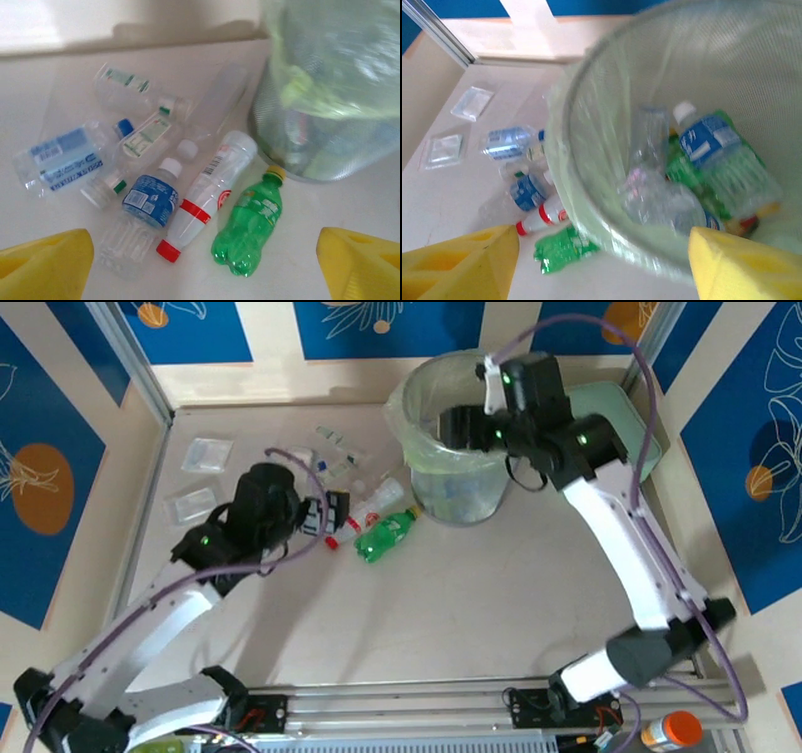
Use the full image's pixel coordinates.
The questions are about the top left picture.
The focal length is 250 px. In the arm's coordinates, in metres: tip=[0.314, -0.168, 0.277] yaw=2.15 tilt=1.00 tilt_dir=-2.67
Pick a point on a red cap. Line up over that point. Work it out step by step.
Red cap: at (169, 251)
Going straight down, the gripper lands at: (174, 281)
Error right in the picture ≈ -0.008 m
Error up in the picture ≈ 0.033 m
Picture right, in the arm's axes = (cos(yaw), sin(yaw)) = (cos(2.15), sin(2.15)) = (-0.547, 0.837)
Picture up, in the arm's axes = (-sin(yaw), cos(yaw)) = (-0.837, -0.547)
Move = error right · picture right + error up · picture up = -0.008 · (-0.547, 0.837) + 0.033 · (-0.837, -0.547) = (-0.023, -0.025) m
New position = tip + move = (0.314, -0.168) + (-0.023, -0.025) = (0.291, -0.193) m
Distance to move = √((-0.023)² + (-0.025)²) = 0.034 m
Already lined up (within 0.02 m)? 0.034 ≥ 0.02, so no
